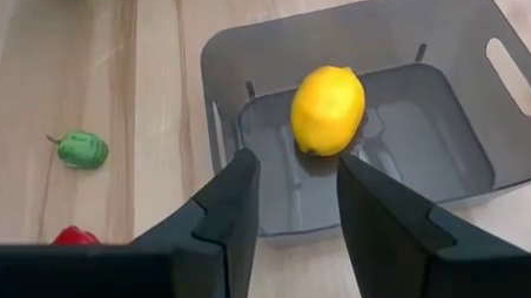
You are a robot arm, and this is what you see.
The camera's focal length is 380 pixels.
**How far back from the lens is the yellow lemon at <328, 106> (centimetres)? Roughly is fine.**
26 centimetres

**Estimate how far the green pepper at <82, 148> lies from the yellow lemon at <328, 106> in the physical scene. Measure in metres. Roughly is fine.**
0.19 metres

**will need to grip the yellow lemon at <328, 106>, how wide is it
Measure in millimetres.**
50 millimetres

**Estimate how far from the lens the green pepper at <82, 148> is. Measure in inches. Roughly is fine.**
12 inches

